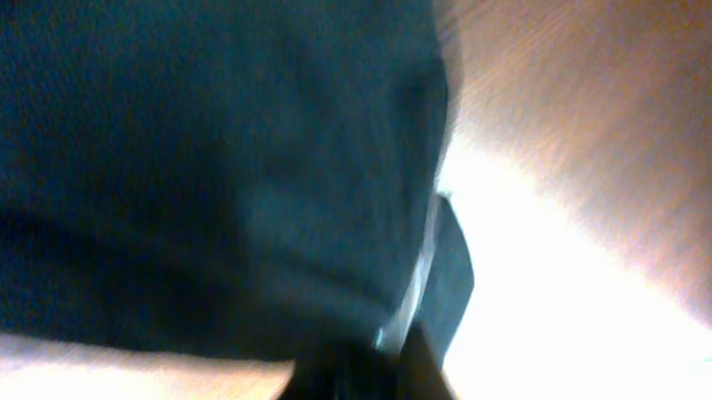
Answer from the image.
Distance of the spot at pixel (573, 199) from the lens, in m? It's about 0.222 m away.
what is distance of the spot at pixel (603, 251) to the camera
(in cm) The spot at pixel (603, 251) sits about 24.6 cm away.
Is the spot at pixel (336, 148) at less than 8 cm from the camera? no
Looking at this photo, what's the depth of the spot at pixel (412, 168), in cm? Estimated at 17.7 cm.
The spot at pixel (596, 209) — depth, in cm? 23.2 cm.
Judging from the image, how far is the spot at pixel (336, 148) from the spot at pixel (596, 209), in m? Best guess: 0.174 m.
